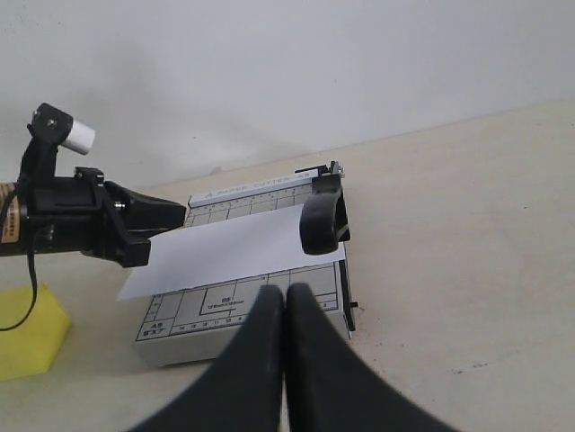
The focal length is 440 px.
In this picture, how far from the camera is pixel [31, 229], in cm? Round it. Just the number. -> 32
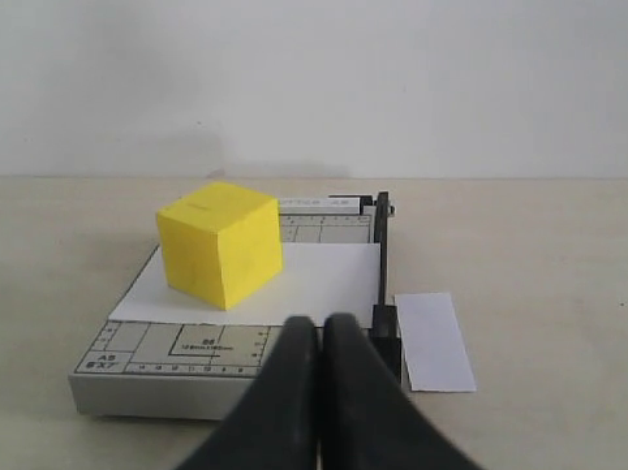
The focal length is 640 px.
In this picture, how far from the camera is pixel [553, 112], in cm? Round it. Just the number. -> 63
